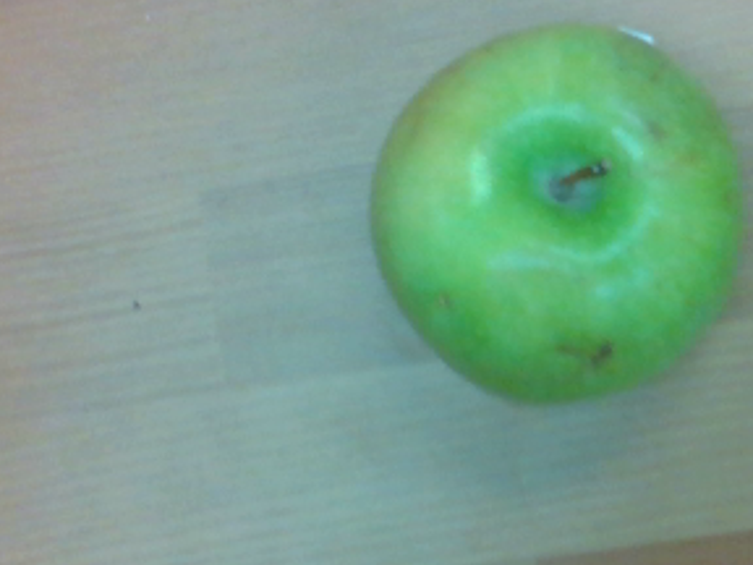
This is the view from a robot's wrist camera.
(1) I want to know how far the apple at [558, 213] is from the camera.
(A) 65.9 cm
(B) 103.4 cm
(C) 26.7 cm
(D) 42.0 cm
Solution: (C) 26.7 cm
(2) will need to grip the apple at [558, 213], how wide is it
(A) 6.4 cm
(B) 0.9 cm
(C) 3.3 cm
(D) 1.7 cm
Solution: (A) 6.4 cm
